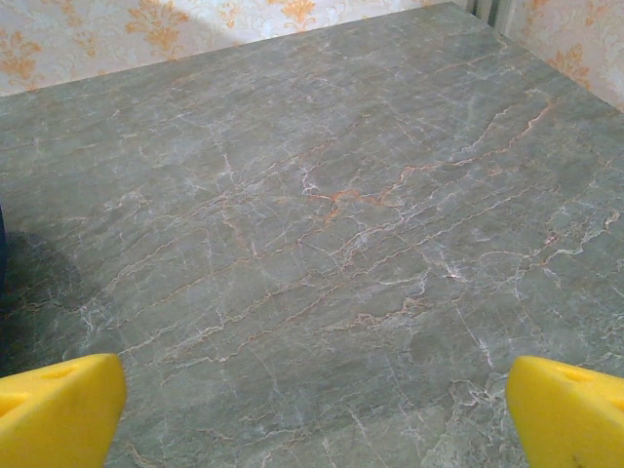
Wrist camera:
Q1. camera-to-point at column 322, row 46 minus camera-to-point at column 394, row 361?
A1. I'd say 21.5 cm.

Q2. Tell me the distance between the camera and the point at column 584, row 319.
A2. Depth: 16.7 cm.

Q3. Okay, the point at column 90, row 187 versus the point at column 321, row 356: which one's closer to the camera?
A3. The point at column 321, row 356 is the nearer one.

Q4. Depth to the point at column 138, row 414, please.
A4. It's 16.0 cm away.

Q5. Estimate depth: the point at column 274, row 16.
A5. About 39.3 cm from the camera.

Q6. What is the true 3D distance from the point at column 322, row 46 to the point at column 394, row 361?
A6. That's roughly 32.3 cm.

